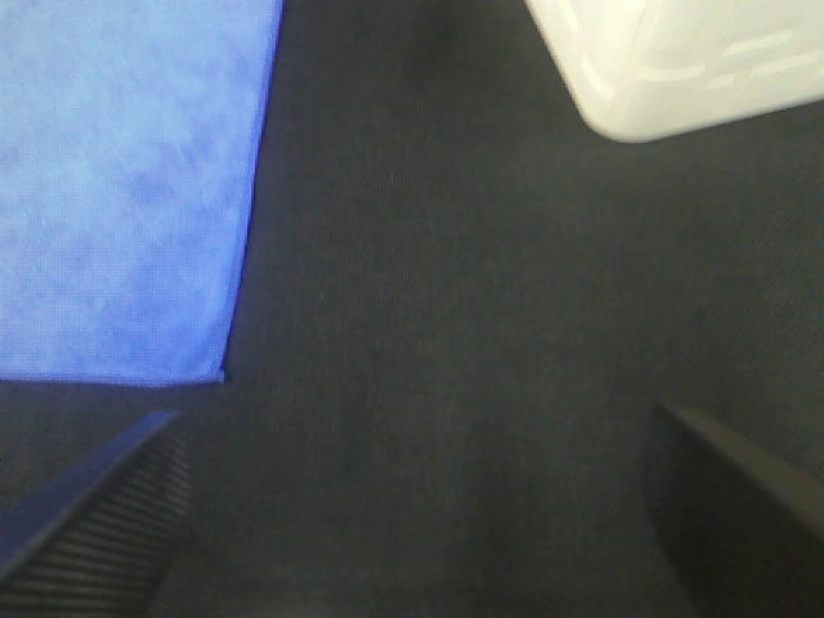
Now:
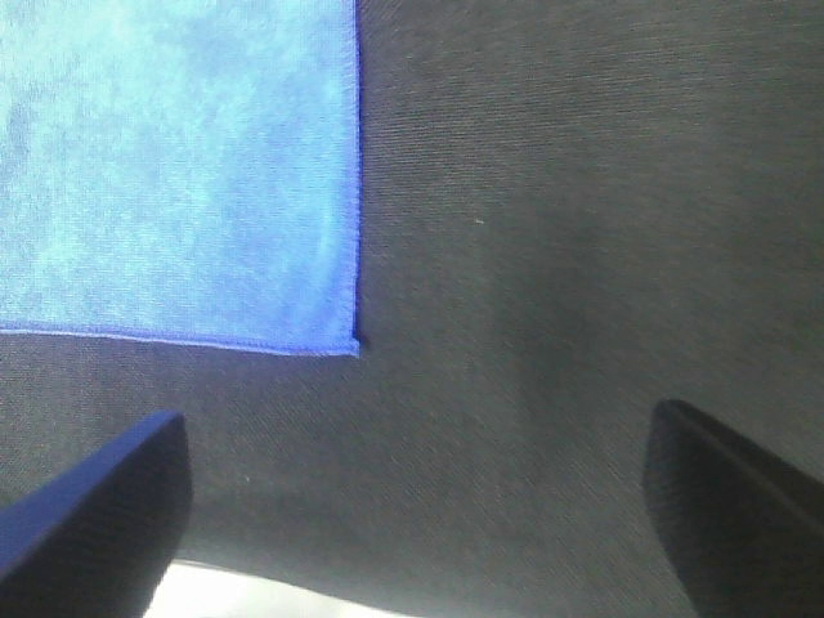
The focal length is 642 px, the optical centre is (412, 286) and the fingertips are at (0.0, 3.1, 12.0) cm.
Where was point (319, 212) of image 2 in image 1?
[208, 288]
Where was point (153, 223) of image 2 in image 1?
[72, 296]
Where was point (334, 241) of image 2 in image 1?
[216, 307]
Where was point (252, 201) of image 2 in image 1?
[158, 279]
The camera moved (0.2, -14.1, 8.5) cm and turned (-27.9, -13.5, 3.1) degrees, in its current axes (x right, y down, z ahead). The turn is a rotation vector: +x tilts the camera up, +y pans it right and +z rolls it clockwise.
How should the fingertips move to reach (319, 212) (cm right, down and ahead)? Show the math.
Same point in image 1: (208, 288)
Lens distortion: small
Without the rotation = (208, 288) rotated by (27.9, 13.5, -3.1) degrees = (345, -36)
Parallax in y = -36 - 212 = -248 px
Pixels from centre = -36 - 286 = -322 px
Depth = (focal length × move down - pixels from centre × move ahead) / parallax = (642 × (-14.1) - (-322) × 8.5) / (-248) = (-9052.2 - (-2737)) / (-248) = -6315.2 / (-248) = 25.5 cm
Right of the camera = (x - centre x) × depth / focal length = (319 - 412) × 25.5 / 642 = -3.7 cm
Down from the camera = (y - centre y) × depth / focal length = (212 - 286) × 25.5 / 642 = -2.9 cm
From the fingertips = (right, down, depth) - fingertips = (-3.7, -2.9, 25.5) - (0.0, 3.1, 12.0) = (-3.7, -6.0, 13.5) cm
Would closing now pinch that exact spot? no
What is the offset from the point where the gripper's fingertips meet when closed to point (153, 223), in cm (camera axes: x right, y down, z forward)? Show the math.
Same point in image 1: (72, 296)
Lens distortion: small
Without the rotation = (72, 296) rotated by (27.9, 13.5, -3.1) degrees = (216, -11)
Parallax in y = -11 - 223 = -234 px
Pixels from centre = -11 - 286 = -297 px
Depth = (focal length × move down - pixels from centre × move ahead) / parallax = (642 × (-14.1) - (-297) × 8.5) / (-234) = (-9052.2 - (-2524.5)) / (-234) = -6527.7 / (-234) = 27.9 cm
Right of the camera ≈ -11.1 cm
Down from the camera ≈ -2.7 cm
From the fingertips = (right, down, depth) - fingertips = (-11.1, -2.7, 27.9) - (0.0, 3.1, 12.0) = (-11.1, -5.8, 15.9) cm
Would closing now pinch that exact spot? no
